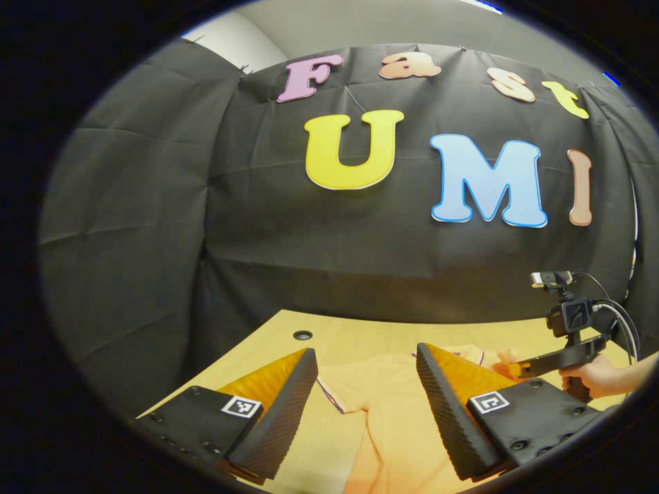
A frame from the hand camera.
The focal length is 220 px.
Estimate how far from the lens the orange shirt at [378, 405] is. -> Roughly 28.7 centimeters.
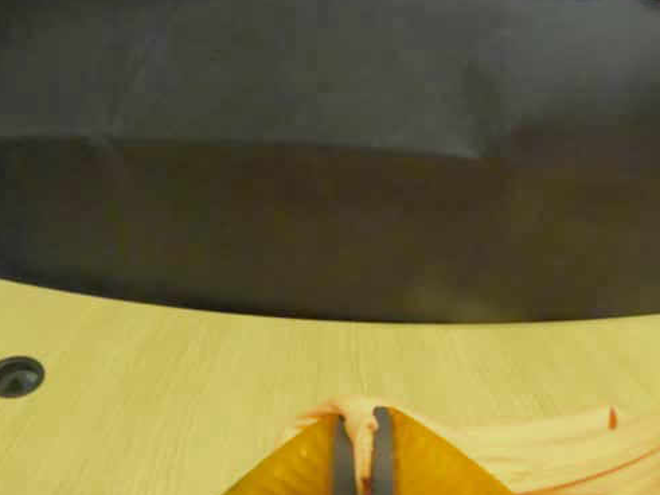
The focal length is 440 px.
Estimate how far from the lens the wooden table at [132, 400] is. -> Roughly 26.1 centimeters.
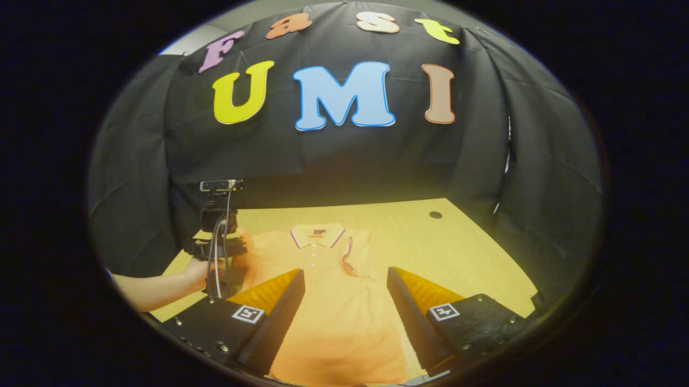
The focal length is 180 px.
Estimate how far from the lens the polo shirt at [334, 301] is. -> Roughly 30.8 centimeters.
